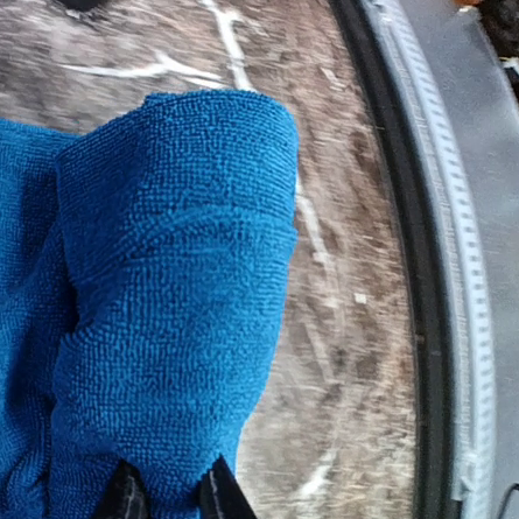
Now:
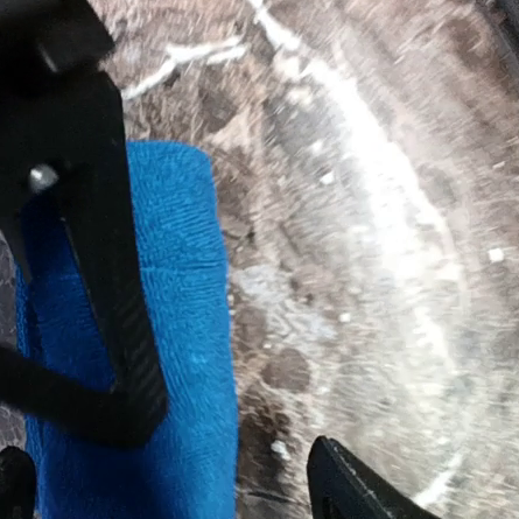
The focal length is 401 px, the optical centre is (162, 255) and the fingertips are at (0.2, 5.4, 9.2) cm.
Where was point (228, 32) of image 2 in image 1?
[207, 66]
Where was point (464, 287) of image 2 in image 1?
[340, 316]
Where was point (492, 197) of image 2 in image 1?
[361, 257]
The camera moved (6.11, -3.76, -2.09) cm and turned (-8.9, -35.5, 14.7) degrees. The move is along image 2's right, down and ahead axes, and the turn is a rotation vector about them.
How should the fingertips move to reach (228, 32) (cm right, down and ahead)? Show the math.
Match in image 1: (207, 66)
Lens distortion: noticeable, but triangulation still works here
Corrected for the turn = (207, 66) rotated by (8.9, 35.5, -14.7) degrees = (450, -138)
Disparity in x = 450 − 228 = 222 px
Pixels from centre = 450 − 162 = 288 px
Depth = (focal length × move right − pixels from centre × move ahead) / disparity = (401 × 6.11 − 288 × (-2.09)) / 222 = (2450.11 − (-601.92)) / 222 = 3052.03 / 222 = 13.7 cm
Right of the camera ≈ 2.5 cm
Down from the camera ≈ -8.6 cm
Offset = (right, down, depth) − fingertips = (2.5, -8.6, 13.7) − (0.2, 5.4, 9.2) = (2.3, -14.0, 4.5) cm
Would the fingertips close on that exact spot? no
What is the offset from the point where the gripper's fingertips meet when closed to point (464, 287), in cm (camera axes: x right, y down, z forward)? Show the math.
Match in image 1: (340, 316)
Lens distortion: too large to triangulate
Depth ≈ 11.2 cm
Right of the camera ≈ 10.5 cm
Down from the camera ≈ 1.1 cm
Offset = (right, down, depth) − fingertips = (10.5, 1.1, 11.2) − (0.2, 5.4, 9.2) = (10.3, -4.3, 2.0) cm
Would the fingertips close on that exact spot? no
